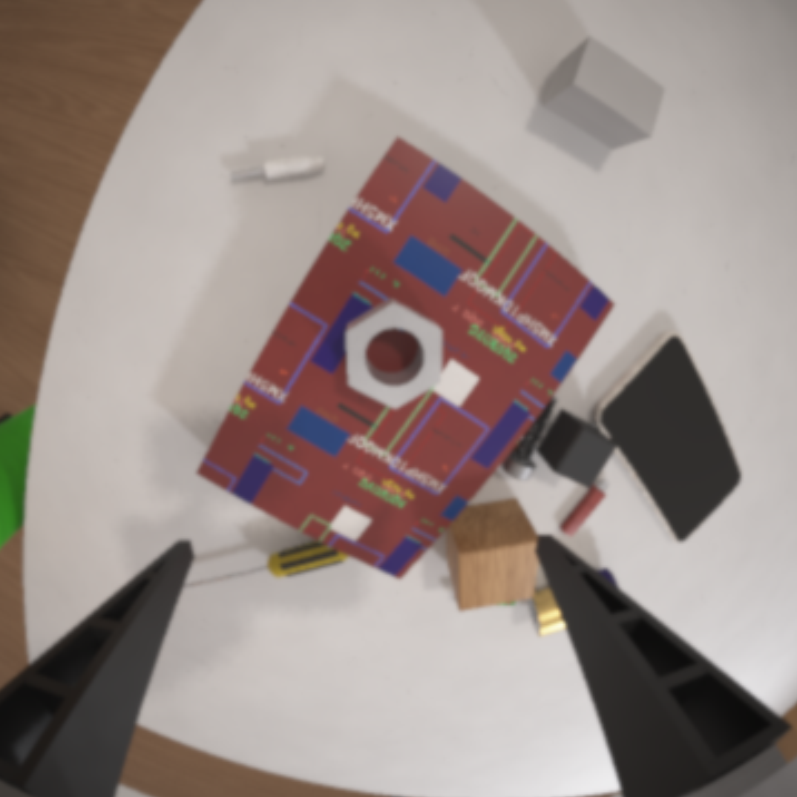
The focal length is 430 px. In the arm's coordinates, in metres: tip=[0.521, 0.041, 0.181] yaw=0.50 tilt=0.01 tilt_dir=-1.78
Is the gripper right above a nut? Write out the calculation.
Nut: pixel (395, 381)
Going straight down, the gripper lands at: (363, 410)
Offset right in the picture ≈ 0.014 m
Offset up in the picture ≈ 0.019 m
Picture right, in the arm's axes = (cos(yaw), sin(yaw)) = (cos(0.50), sin(0.50)) = (0.878, 0.479)
Picture up, in the arm's axes = (-sin(yaw), cos(yaw)) = (-0.479, 0.878)
Move = offset right * picture right + offset up * picture up = 0.014 * (0.878, 0.479) + 0.019 * (-0.479, 0.878) = (0.003, 0.023) m
New position = tip + move = (0.521, 0.041) + (0.003, 0.023) = (0.524, 0.064) m
Length of the move = sqrt(0.003^2 + 0.023^2) = 0.023 m
Lined up (within 0.02 m)? 0.023 >= 0.02, so no
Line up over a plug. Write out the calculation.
Plug: pixel (286, 168)
Going straight down, the gripper lands at: (363, 410)
Offset right in the picture ≈ -0.034 m
Offset up in the picture ≈ 0.115 m
Picture right, in the arm's axes = (cos(yaw), sin(yaw)) = (cos(0.50), sin(0.50)) = (0.878, 0.479)
Picture up, in the arm's axes = (-sin(yaw), cos(yaw)) = (-0.479, 0.878)
Move = offset right * picture right + offset up * picture up = -0.034 * (0.878, 0.479) + 0.115 * (-0.479, 0.878) = (-0.085, 0.085) m
New position = tip + move = (0.521, 0.041) + (-0.085, 0.085) = (0.436, 0.126) m
Length of the move = sqrt((-0.085)^2 + 0.085^2) = 0.120 m
Already lined up (within 0.02 m)? 0.120 >= 0.02, so no
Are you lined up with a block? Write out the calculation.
Block: pixel (493, 555)
Going straight down, the gripper lands at: (363, 410)
Offset right in the picture ≈ 0.065 m
Offset up in the picture ≈ -0.072 m
Picture right, in the arm's axes = (cos(yaw), sin(yaw)) = (cos(0.50), sin(0.50)) = (0.878, 0.479)
Picture up, in the arm's axes = (-sin(yaw), cos(yaw)) = (-0.479, 0.878)
Move = offset right * picture right + offset up * picture up = 0.065 * (0.878, 0.479) + (-0.072) * (-0.479, 0.878) = (0.092, -0.032) m
New position = tip + move = (0.521, 0.041) + (0.092, -0.032) = (0.613, 0.009) m
Length of the move = sqrt(0.092^2 + (-0.032)^2) = 0.097 m
Lined up (within 0.02 m)? 0.097 >= 0.02, so no
